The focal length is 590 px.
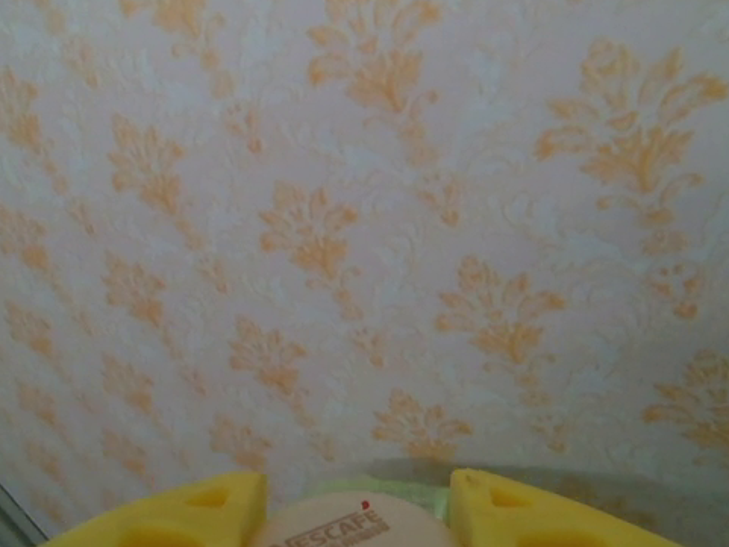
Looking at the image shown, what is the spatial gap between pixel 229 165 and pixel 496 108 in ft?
0.420

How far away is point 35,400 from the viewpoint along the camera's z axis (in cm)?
49.8

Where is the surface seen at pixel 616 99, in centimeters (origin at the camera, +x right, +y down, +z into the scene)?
(8.1, -5.6, 19.1)

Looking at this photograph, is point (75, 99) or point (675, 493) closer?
point (675, 493)

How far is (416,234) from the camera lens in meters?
0.250

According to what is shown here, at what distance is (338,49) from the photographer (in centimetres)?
22.3

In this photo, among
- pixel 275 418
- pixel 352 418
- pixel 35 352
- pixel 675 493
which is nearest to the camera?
pixel 675 493

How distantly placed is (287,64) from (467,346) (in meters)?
0.144

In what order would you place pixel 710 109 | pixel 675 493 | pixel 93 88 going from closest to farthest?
pixel 710 109 → pixel 675 493 → pixel 93 88

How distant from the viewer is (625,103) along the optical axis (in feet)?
0.625

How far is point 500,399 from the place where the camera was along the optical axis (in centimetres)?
27.6

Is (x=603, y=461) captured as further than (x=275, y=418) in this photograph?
No

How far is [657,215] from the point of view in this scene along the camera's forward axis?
204 mm

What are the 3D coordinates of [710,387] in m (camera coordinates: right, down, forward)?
(0.134, 0.044, 0.227)

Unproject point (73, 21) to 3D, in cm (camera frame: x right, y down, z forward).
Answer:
(-13.5, -11.7, 27.2)

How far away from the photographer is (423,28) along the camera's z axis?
20.6cm

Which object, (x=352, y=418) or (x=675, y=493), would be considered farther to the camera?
(x=352, y=418)

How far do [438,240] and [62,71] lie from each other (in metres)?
0.205

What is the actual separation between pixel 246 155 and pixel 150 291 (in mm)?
128

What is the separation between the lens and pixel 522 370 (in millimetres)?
262

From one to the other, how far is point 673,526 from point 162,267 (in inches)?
11.41

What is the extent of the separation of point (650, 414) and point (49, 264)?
35.8 cm

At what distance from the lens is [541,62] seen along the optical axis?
195 millimetres
